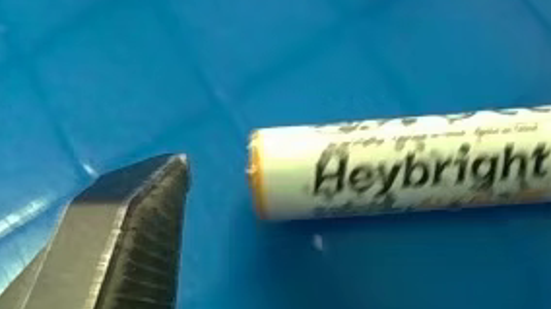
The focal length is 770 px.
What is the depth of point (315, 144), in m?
0.11
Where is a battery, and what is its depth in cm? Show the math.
Position in the image: (486, 156)
Endpoints: (419, 118), (426, 209)
Size in the image = √((426 - 419)² + (209 - 118)²) = 91 px
True size ≈ 1.3 cm
Depth = focal length × true size / size in the image = 770 × 1.3 / 91 = 11.0 cm
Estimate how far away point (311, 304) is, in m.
0.11
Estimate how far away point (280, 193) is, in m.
0.11
